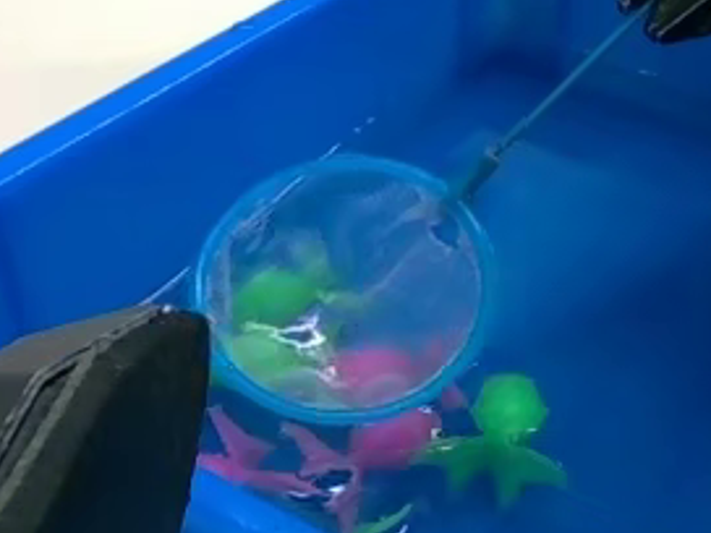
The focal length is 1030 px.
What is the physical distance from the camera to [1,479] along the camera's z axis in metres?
0.066

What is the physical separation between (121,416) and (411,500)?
0.567 ft

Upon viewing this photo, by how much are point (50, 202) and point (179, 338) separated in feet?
0.512

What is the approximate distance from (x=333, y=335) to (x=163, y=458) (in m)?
0.162

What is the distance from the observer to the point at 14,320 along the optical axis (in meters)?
0.235

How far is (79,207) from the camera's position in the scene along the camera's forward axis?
0.242 metres

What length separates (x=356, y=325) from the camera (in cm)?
25.0

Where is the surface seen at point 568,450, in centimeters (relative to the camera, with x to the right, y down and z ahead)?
(5.3, 4.6, 25.3)

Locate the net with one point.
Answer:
(346,275)

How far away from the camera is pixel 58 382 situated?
7.5 centimetres

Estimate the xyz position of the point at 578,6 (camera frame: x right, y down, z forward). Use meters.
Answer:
(0.084, -0.099, 0.386)

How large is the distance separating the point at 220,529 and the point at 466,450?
101mm

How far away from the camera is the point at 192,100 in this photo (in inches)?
10.27

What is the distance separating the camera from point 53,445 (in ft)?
0.224

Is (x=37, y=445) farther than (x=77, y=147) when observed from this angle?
No

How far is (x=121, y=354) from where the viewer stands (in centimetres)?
7.9
